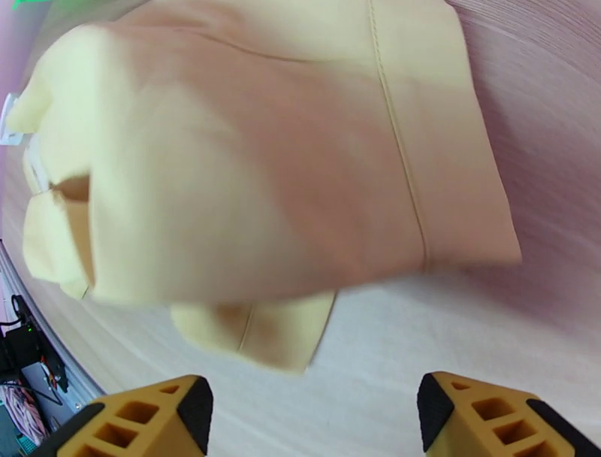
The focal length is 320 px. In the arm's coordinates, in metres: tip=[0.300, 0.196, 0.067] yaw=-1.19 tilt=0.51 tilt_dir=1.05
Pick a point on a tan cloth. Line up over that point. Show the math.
Tan cloth: pixel (276, 152)
Going straight down, the gripper lands at: (357, 328)
Offset right in the image: about -0.010 m
Offset up in the image: about 0.072 m
Image right, in the arm's axes = (cos(yaw), sin(yaw)) = (cos(-1.19), sin(-1.19)) = (0.372, -0.928)
Image up, in the arm's axes = (-sin(yaw), cos(yaw)) = (0.928, 0.372)
Move = offset right * image right + offset up * image up = -0.010 * (0.372, -0.928) + 0.072 * (0.928, 0.372) = (0.063, 0.036) m
Goal = tip + move = (0.300, 0.196) + (0.063, 0.036) = (0.363, 0.232) m
Distance to move = sqrt(0.063^2 + 0.036^2) = 0.073 m
Lined up already (within 0.02 m)? 0.073 >= 0.02, so no
